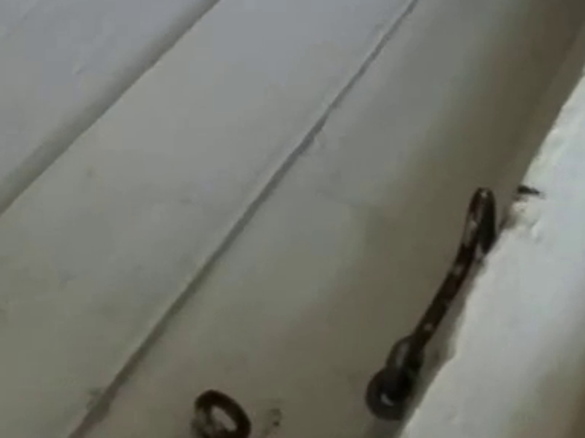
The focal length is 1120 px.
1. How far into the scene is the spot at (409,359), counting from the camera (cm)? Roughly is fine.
around 23 cm
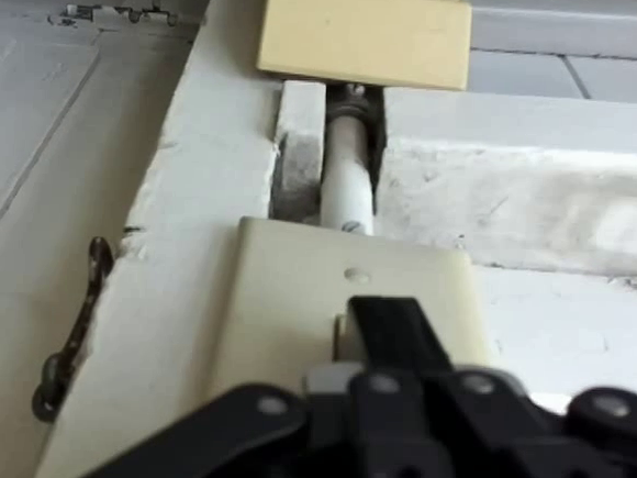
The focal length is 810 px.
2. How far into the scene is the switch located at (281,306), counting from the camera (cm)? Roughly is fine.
around 21 cm
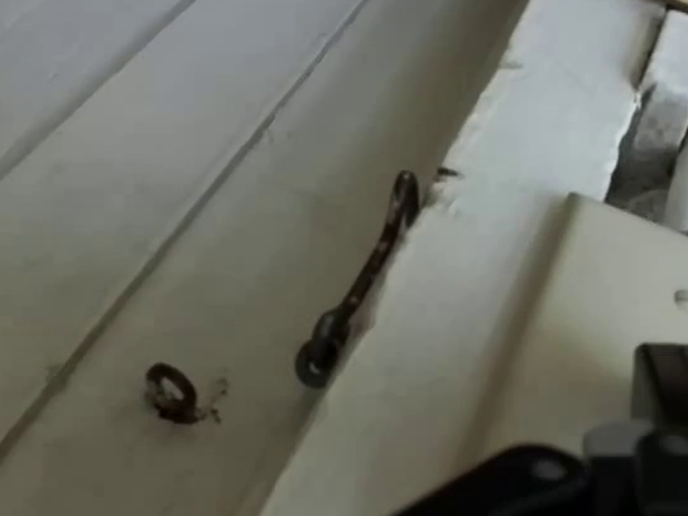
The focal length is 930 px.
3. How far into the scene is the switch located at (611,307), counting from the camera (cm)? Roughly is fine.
around 20 cm
